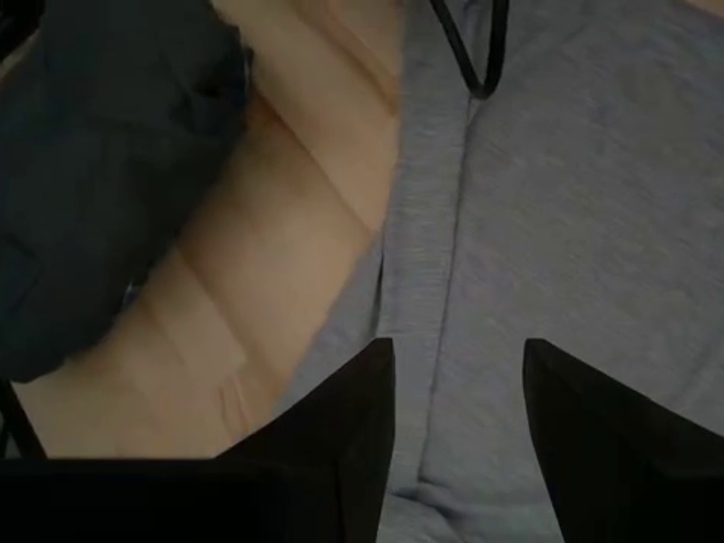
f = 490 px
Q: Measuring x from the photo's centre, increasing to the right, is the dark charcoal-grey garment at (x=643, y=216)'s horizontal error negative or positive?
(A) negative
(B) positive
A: (B) positive
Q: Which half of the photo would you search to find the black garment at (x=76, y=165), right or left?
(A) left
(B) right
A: (A) left
